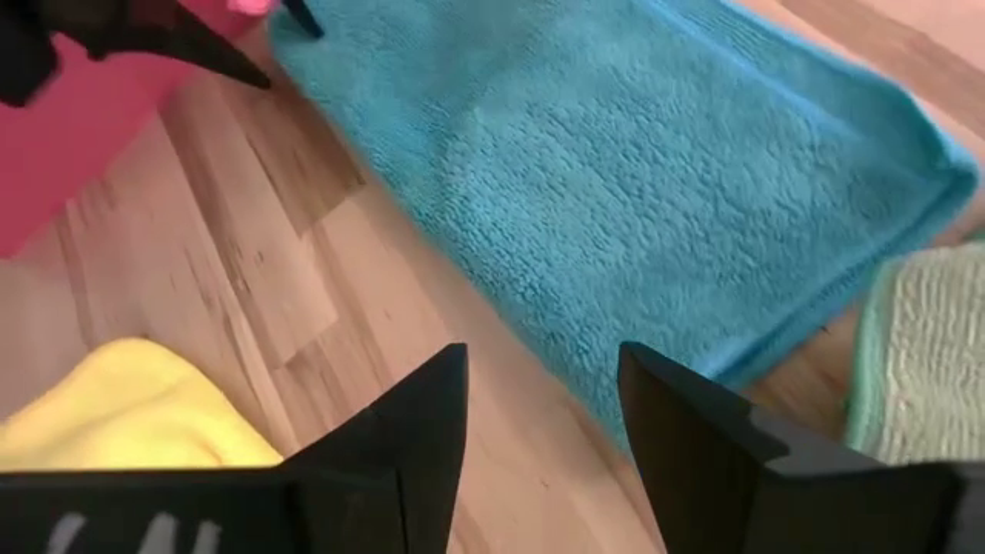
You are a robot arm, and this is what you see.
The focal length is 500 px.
If we cropped this photo down to only its left half, would the part of the yellow towel at (134, 414) still be in it?
=> yes
Stitching this image onto the left end of a panorama, would the pale green towel at (918, 383) sit nearer the stitch line than the far edge?
=> yes
